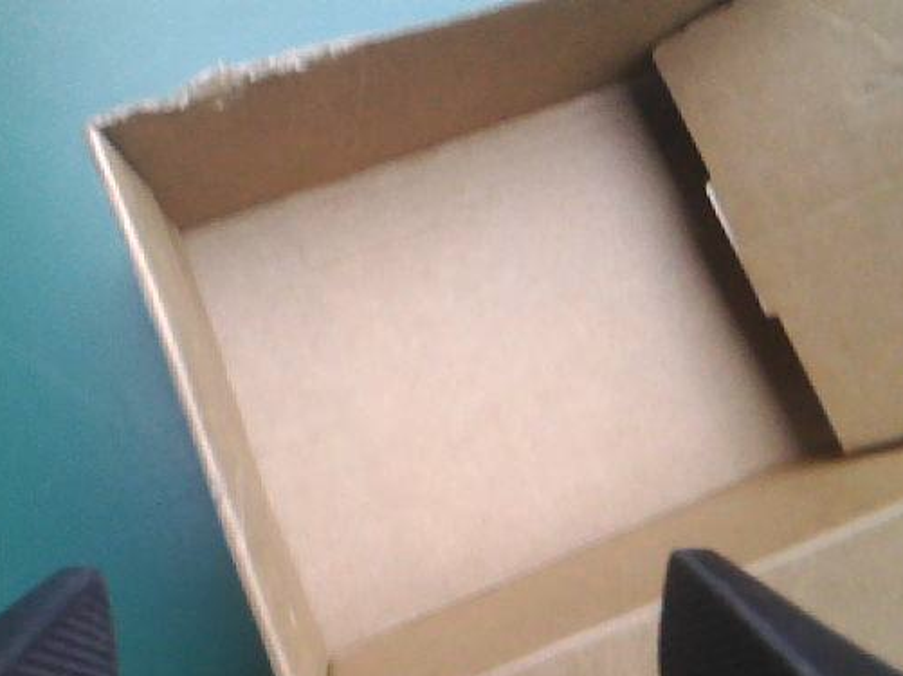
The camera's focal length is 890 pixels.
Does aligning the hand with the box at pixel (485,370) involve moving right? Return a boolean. True
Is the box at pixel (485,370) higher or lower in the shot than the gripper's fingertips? Higher
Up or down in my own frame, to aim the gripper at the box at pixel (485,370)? Down
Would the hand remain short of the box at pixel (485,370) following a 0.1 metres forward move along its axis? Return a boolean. True
